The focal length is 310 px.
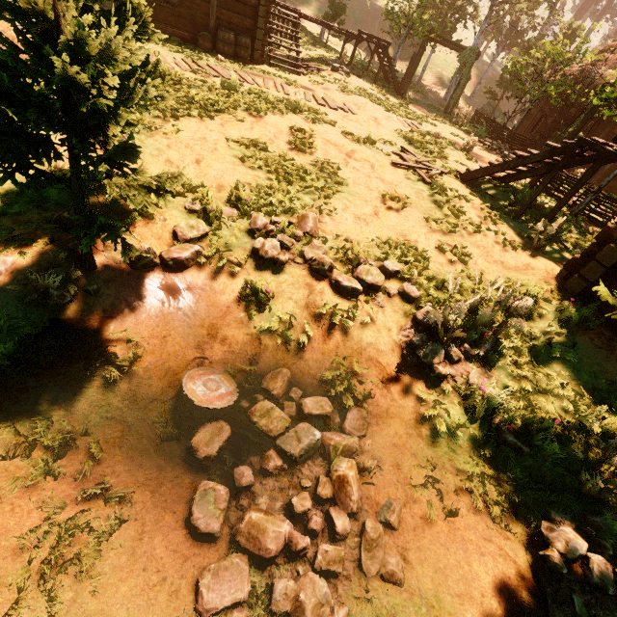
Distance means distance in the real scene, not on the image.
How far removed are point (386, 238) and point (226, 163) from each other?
4033 mm

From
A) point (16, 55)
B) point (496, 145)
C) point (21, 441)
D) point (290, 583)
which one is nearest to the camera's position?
point (16, 55)

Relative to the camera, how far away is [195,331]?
4754 mm

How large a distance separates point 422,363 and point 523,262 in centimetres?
404

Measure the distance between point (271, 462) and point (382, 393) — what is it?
2008mm

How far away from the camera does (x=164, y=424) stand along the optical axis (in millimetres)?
4023

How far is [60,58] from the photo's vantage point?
2.44m

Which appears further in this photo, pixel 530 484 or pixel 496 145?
pixel 496 145

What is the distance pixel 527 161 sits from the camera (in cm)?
815

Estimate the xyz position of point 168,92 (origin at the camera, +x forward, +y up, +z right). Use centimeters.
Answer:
(847, 594, -385)

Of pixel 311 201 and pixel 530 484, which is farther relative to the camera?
pixel 311 201

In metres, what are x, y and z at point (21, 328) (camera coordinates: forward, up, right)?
(3.74, -0.24, -3.47)

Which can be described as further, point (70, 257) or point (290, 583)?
point (70, 257)

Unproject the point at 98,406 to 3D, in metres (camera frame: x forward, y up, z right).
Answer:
(3.86, -1.22, -2.62)

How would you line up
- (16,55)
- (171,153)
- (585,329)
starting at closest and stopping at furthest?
(16,55), (585,329), (171,153)

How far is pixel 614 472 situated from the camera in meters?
3.95

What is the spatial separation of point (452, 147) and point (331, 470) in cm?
1338

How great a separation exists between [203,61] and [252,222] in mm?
10011

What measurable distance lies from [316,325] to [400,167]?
6.67 m

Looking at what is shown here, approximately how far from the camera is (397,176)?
880 centimetres

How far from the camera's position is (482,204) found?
855 cm

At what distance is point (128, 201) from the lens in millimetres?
3736

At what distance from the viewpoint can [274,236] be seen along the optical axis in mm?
5785
